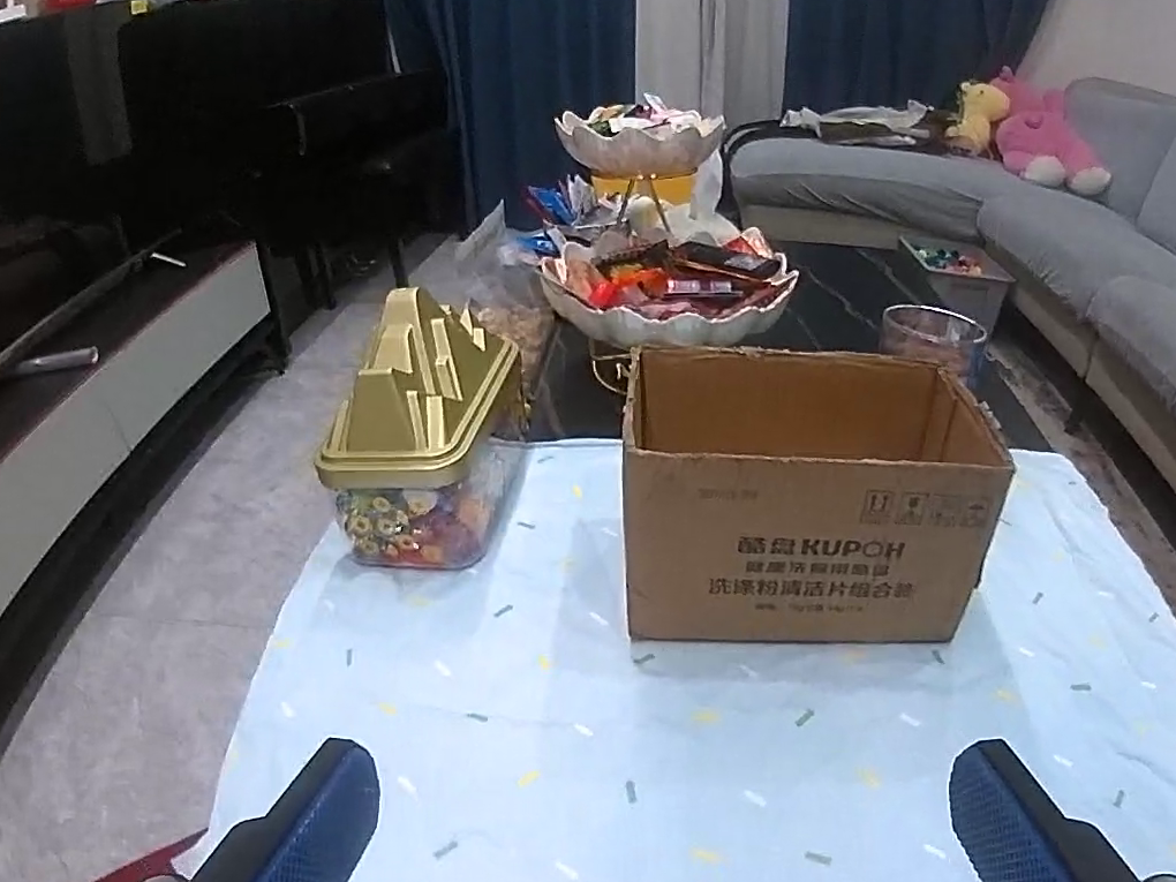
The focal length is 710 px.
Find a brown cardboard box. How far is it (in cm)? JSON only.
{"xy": [797, 497], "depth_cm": 39.7}
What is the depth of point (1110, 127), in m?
1.843
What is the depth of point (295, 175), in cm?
153.3
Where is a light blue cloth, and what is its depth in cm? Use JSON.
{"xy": [649, 872], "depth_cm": 35.8}
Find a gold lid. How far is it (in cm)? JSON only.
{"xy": [413, 420], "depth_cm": 47.3}
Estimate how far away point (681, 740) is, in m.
0.424
